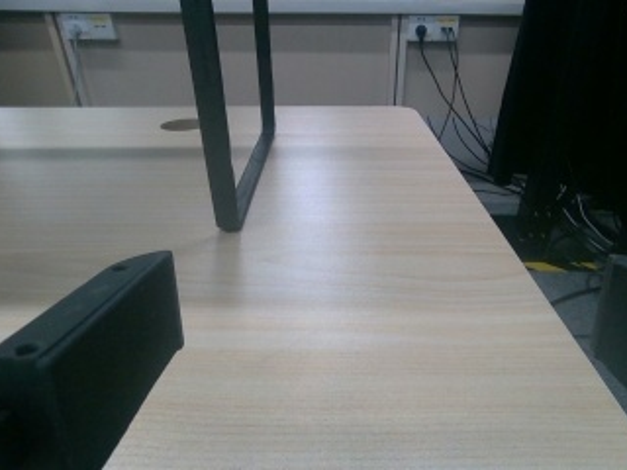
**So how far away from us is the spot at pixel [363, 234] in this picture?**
It's about 254mm away.

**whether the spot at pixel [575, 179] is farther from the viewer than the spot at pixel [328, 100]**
no

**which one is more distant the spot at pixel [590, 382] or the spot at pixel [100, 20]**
The farther one is the spot at pixel [100, 20].

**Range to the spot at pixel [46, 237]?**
Looks like 254mm.

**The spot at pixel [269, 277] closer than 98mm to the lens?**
no

